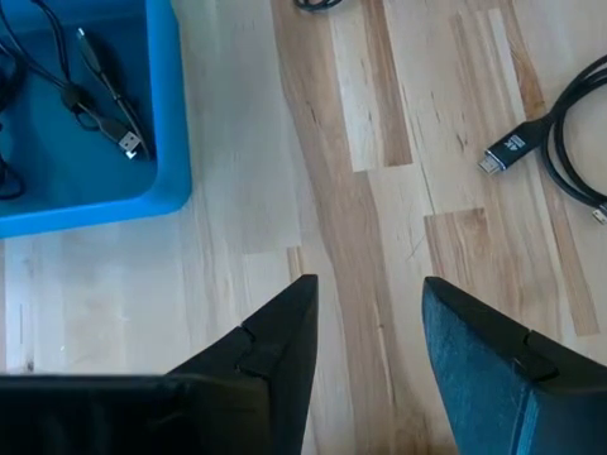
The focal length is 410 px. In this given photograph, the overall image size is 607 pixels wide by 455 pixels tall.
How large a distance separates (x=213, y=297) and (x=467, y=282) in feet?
0.593

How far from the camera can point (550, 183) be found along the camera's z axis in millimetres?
282

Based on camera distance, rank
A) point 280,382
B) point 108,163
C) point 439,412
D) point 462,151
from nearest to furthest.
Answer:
1. point 280,382
2. point 439,412
3. point 462,151
4. point 108,163

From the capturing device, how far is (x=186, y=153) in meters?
0.311

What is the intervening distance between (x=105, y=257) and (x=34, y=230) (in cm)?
5.0

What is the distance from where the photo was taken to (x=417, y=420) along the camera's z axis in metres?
0.268

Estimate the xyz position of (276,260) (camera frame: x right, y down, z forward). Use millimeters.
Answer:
(-19, 24, 298)

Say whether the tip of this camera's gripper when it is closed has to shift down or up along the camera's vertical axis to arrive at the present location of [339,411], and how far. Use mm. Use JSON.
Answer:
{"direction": "down", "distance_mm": 105}

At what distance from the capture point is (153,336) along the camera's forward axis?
30.0 cm

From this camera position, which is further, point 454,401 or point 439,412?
point 439,412

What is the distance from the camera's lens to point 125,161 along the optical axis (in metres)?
0.322

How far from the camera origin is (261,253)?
300 millimetres

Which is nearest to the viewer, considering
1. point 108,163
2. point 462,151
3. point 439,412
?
point 439,412

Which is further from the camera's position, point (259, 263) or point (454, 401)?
point (259, 263)

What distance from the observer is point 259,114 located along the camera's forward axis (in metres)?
0.318

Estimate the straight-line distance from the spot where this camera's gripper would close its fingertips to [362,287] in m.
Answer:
0.182

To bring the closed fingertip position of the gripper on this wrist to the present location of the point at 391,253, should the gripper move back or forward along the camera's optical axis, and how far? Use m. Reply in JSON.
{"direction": "forward", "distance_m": 0.180}

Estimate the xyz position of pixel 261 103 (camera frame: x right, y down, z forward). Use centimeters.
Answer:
(-3.2, -9.6, 32.0)

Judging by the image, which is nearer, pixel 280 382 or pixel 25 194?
pixel 280 382

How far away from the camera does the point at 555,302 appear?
0.880ft

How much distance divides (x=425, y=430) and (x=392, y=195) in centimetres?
16.3

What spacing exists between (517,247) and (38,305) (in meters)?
0.350

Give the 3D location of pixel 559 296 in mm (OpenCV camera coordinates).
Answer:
(178, 48, 268)

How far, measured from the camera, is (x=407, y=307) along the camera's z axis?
0.281 m

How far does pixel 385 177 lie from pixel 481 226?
7.7 centimetres

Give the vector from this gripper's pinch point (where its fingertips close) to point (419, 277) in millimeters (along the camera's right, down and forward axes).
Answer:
(63, 15, 175)

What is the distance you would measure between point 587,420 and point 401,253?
245 millimetres
